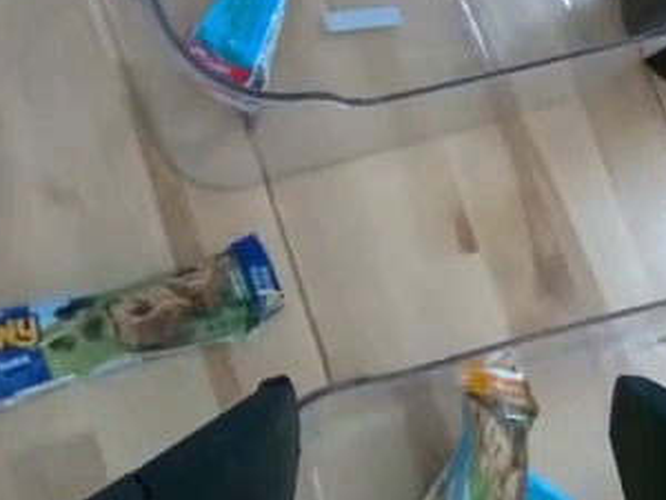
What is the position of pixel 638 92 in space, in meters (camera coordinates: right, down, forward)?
(0.166, -0.086, 0.384)

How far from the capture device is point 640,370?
33.6cm

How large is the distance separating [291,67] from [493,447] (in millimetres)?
182

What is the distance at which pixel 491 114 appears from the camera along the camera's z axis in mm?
349

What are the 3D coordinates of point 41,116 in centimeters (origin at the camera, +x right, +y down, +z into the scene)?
(-10.8, -4.9, 28.5)

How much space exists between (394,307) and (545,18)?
0.182 metres

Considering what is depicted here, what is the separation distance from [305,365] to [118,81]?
13.4cm

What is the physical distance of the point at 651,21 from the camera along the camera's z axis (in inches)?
14.54

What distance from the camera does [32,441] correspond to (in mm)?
254

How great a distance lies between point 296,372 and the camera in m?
0.287

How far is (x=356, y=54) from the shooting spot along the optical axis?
33.5 centimetres

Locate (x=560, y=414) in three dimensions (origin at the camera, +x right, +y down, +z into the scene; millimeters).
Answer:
(104, 75, 317)

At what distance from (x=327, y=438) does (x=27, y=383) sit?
109 mm

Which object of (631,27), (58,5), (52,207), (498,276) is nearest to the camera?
(52,207)

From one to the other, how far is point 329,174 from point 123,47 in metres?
0.096

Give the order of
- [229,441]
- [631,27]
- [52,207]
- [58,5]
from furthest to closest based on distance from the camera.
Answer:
[631,27], [58,5], [52,207], [229,441]

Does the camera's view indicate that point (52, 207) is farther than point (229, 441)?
Yes

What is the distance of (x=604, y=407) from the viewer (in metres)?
0.325

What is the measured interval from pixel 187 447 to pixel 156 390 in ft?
0.639

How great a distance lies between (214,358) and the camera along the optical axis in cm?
27.9

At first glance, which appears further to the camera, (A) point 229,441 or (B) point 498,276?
(B) point 498,276

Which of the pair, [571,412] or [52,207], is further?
[571,412]

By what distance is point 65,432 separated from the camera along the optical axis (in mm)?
258
